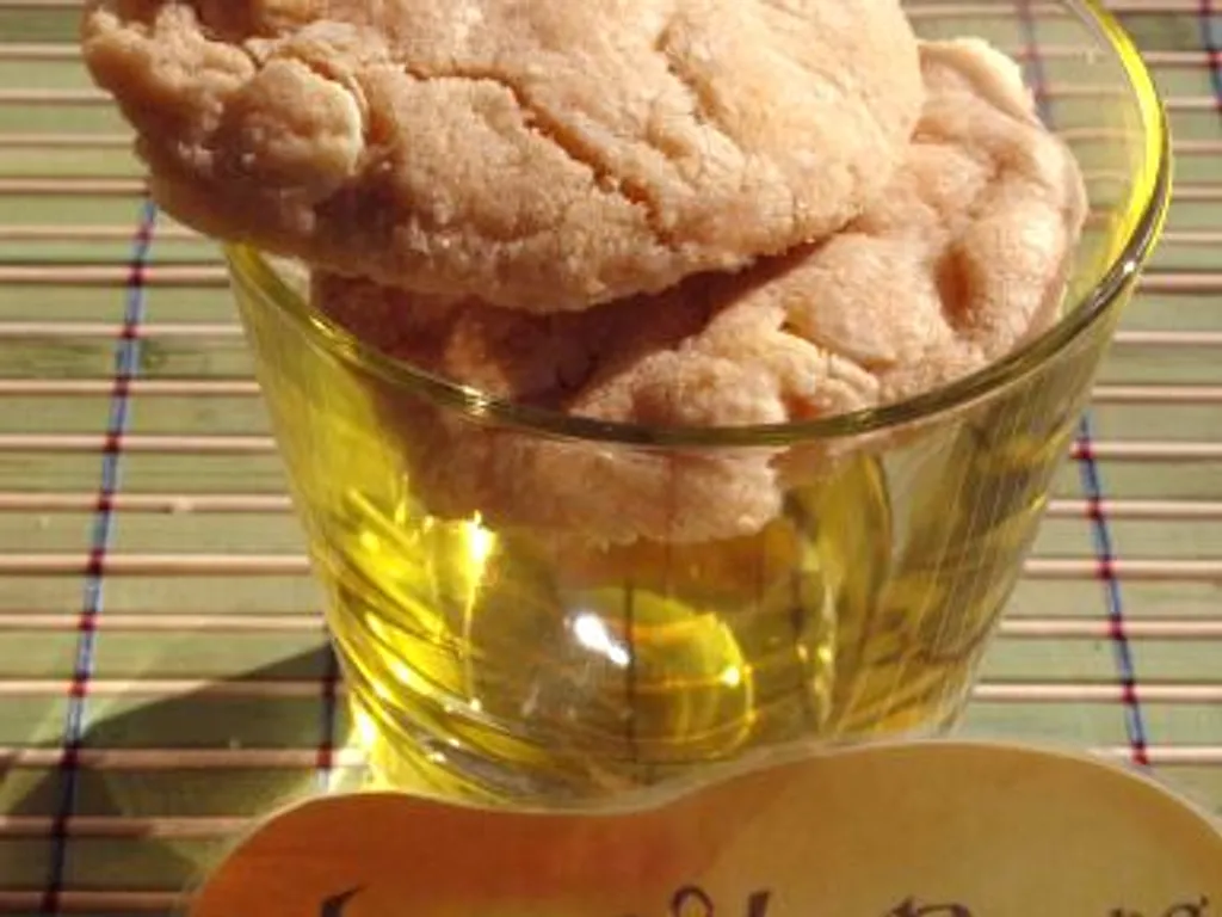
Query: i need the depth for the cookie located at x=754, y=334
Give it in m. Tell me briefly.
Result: About 0.273 metres.
